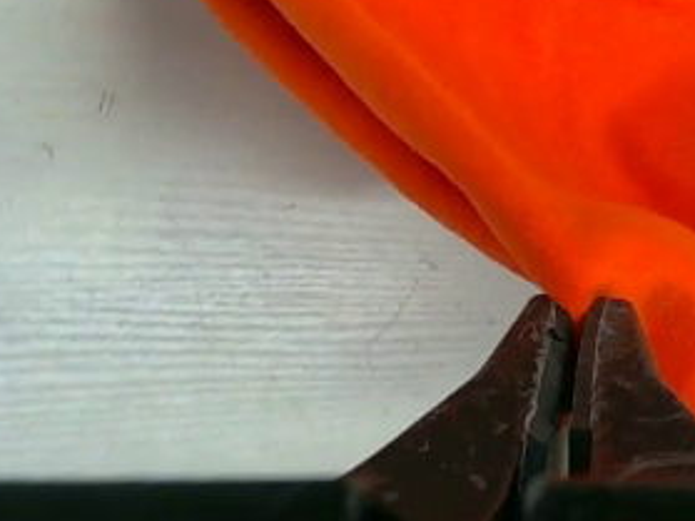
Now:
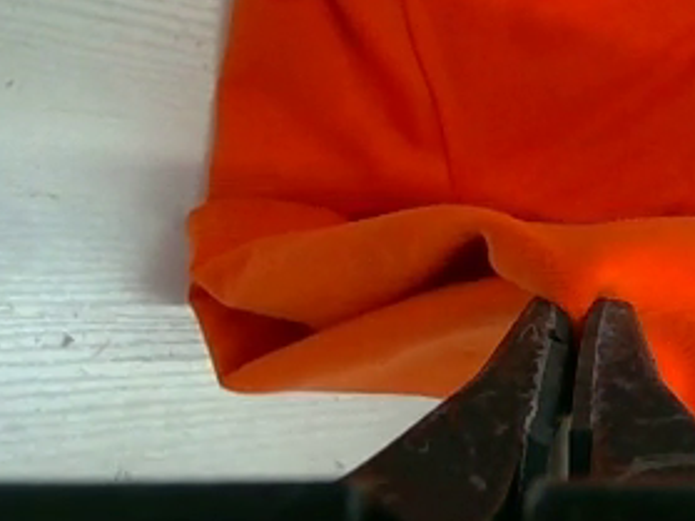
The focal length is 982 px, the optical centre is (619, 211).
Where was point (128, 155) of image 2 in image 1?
out of view
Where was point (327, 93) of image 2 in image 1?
out of view
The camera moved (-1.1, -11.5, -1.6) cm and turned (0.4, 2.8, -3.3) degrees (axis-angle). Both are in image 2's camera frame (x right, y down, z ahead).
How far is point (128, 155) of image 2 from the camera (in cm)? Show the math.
In image 1: out of view, so can't triangulate
Depth ~ 26.4 cm
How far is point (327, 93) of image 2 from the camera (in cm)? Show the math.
In image 1: out of view, so can't triangulate
Depth ~ 28.5 cm
